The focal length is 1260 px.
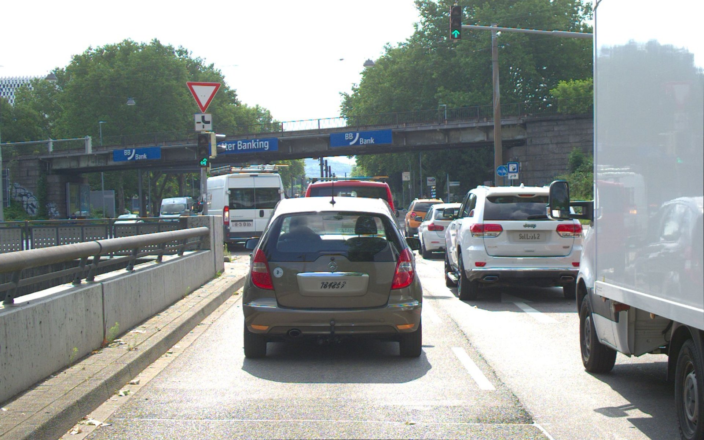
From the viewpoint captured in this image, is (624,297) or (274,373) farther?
(274,373)

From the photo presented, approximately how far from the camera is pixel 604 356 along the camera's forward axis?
11285 millimetres

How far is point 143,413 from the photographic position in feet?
30.3

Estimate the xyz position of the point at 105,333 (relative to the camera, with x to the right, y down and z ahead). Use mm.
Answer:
(-2298, 1098, 11803)

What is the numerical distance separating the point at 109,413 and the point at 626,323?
13.6ft

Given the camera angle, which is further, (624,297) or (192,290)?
(192,290)

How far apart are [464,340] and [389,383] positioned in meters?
3.39

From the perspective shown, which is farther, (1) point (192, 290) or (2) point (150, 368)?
(1) point (192, 290)

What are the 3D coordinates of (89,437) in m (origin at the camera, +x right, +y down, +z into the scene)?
(-1.71, 1.45, 8.24)

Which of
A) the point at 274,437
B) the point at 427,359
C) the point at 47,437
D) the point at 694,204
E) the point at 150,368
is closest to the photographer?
the point at 694,204

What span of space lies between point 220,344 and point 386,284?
7.70 ft

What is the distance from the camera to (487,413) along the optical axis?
9257 millimetres

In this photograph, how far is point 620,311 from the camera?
9749mm

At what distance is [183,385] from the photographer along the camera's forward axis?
10.6 m

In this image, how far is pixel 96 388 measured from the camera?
9674 millimetres

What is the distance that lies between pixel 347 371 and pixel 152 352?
72.5 inches

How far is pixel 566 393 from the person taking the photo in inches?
402

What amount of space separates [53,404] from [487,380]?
3.84 m

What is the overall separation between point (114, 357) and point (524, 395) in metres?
3.74

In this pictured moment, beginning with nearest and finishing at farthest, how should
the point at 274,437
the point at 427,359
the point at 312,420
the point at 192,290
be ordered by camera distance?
the point at 274,437, the point at 312,420, the point at 427,359, the point at 192,290

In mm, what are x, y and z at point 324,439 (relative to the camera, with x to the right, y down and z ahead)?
(-166, 1452, 8208)

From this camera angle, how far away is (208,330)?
15062mm

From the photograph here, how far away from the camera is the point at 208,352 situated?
1297 centimetres
